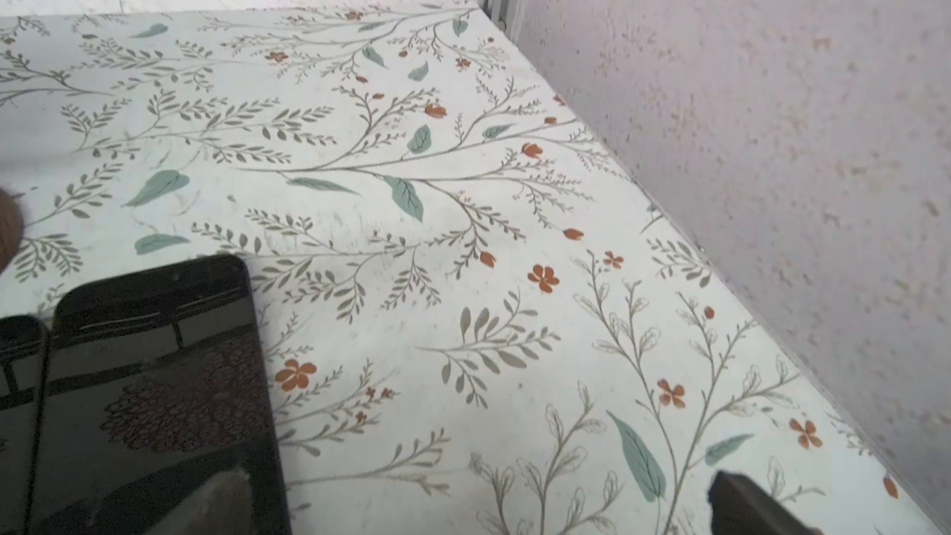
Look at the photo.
* **fingertip-to-phone at [154, 405] distance:** 6 inches.
